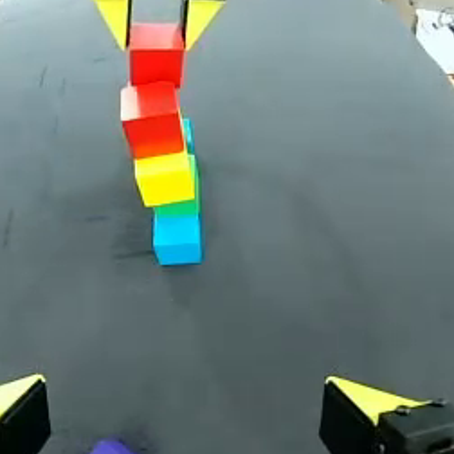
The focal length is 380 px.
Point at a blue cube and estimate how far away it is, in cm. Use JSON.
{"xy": [175, 231], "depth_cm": 25.5}
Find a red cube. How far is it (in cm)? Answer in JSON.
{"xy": [152, 118], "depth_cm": 18.8}
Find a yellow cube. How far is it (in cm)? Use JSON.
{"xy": [163, 177], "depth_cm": 21.0}
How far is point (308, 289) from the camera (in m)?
0.26
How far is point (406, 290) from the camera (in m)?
0.25
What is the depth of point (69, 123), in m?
0.37
